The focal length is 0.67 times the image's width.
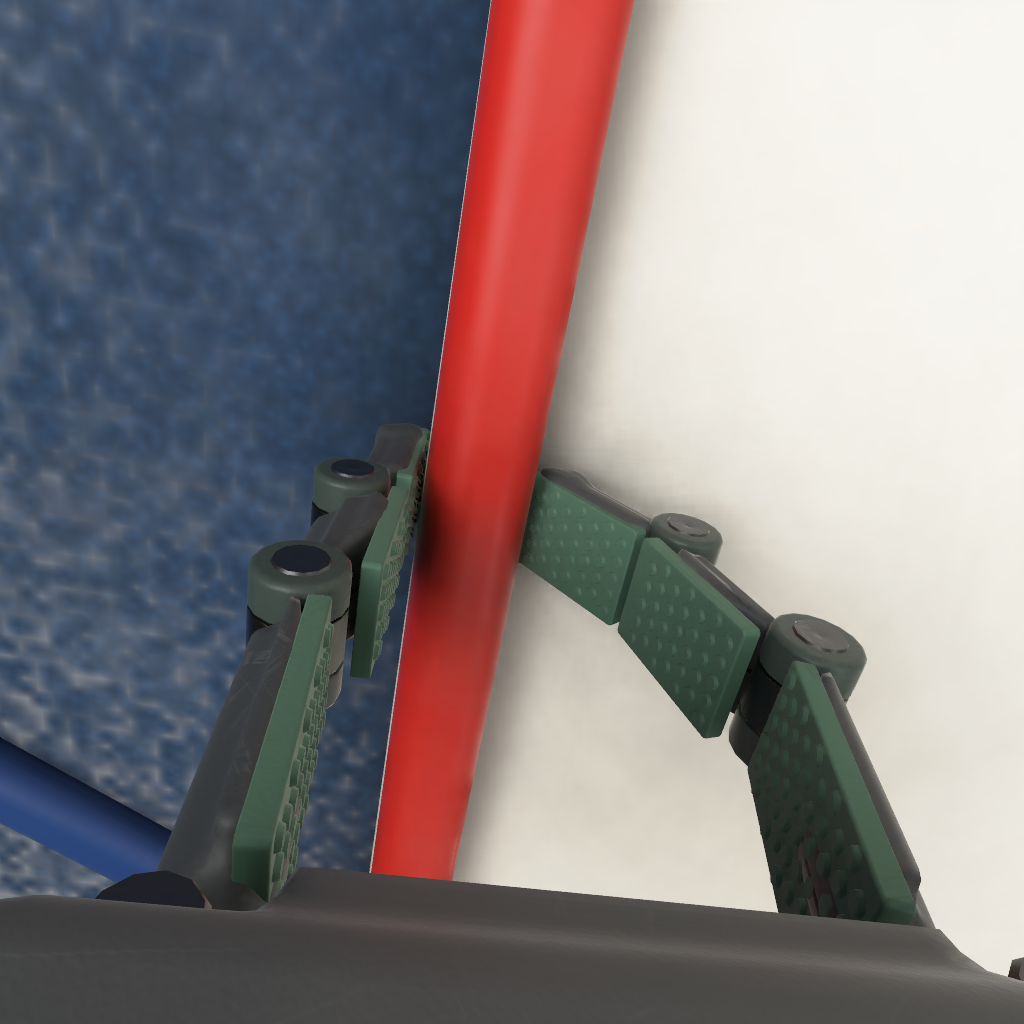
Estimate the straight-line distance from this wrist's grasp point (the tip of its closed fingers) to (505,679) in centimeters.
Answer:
5.5

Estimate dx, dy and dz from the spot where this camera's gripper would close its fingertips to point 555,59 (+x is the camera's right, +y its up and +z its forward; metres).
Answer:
(0.005, 0.078, -0.052)

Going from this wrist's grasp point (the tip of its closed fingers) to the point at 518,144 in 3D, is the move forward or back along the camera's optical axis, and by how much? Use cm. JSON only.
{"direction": "back", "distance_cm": 4.7}

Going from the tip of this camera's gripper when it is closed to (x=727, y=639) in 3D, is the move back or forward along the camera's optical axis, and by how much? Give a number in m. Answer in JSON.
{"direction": "back", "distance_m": 0.050}

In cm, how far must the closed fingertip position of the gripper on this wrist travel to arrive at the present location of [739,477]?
5.6

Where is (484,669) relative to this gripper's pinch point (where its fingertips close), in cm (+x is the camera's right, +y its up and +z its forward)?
(-0.9, -3.7, 0.2)

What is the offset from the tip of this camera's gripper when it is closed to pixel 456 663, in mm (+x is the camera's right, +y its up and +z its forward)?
(-15, -35, -1)

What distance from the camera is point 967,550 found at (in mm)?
184

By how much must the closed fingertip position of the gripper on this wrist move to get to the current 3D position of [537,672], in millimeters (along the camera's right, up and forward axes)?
(5, -44, 29)

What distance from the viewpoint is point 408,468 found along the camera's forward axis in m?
0.155

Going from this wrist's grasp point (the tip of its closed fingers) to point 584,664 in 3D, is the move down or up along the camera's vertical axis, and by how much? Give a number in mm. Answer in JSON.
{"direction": "down", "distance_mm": 42}

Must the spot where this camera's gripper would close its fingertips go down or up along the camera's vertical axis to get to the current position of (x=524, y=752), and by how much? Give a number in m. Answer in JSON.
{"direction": "down", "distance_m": 0.071}

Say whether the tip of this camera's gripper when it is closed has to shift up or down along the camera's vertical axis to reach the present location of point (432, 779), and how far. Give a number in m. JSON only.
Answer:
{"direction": "down", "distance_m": 0.069}

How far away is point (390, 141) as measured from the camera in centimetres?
16.7

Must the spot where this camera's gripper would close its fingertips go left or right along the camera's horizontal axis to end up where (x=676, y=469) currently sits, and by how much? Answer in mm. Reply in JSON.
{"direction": "right", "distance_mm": 39}

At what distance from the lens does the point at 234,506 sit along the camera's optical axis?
0.206m

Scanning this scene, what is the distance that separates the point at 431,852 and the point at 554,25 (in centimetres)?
19.6

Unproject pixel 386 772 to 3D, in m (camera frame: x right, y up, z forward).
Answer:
(-0.035, -0.072, 0.192)
